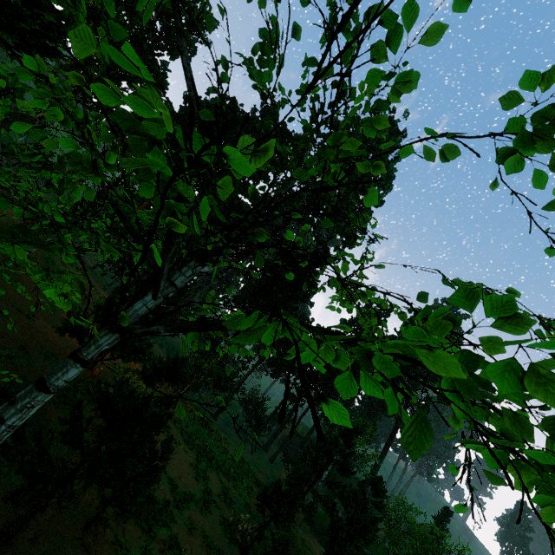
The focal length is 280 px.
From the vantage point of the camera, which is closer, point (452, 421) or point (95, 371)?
point (452, 421)

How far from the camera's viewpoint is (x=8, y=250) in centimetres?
309

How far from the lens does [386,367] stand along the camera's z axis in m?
2.03

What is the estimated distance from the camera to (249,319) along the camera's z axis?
3242 mm

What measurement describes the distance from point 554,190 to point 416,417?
335 centimetres

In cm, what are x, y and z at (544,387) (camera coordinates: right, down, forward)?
(127, 52, 133)

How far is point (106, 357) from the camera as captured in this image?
23.4 m

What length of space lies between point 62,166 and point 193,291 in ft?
105

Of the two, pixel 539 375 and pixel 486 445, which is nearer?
pixel 539 375

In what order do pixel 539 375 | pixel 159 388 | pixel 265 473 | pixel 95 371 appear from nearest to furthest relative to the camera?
pixel 539 375, pixel 95 371, pixel 159 388, pixel 265 473

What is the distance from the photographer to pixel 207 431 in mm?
28672

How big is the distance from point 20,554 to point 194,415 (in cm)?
2210

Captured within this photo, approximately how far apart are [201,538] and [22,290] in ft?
54.8

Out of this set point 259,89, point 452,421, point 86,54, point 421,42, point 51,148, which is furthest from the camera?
point 259,89

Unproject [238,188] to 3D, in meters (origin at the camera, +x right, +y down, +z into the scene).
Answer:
(-5.94, -13.69, 42.75)

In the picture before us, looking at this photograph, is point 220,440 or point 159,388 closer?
point 159,388

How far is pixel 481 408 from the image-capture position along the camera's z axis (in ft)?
11.3

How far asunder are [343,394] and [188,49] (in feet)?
155

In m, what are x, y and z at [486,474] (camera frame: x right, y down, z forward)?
(2.26, 2.13, 3.00)

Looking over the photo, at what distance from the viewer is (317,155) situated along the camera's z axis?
414 cm

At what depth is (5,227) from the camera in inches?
732

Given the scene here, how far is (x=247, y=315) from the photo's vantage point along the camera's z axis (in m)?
36.6

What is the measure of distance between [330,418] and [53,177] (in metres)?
5.50
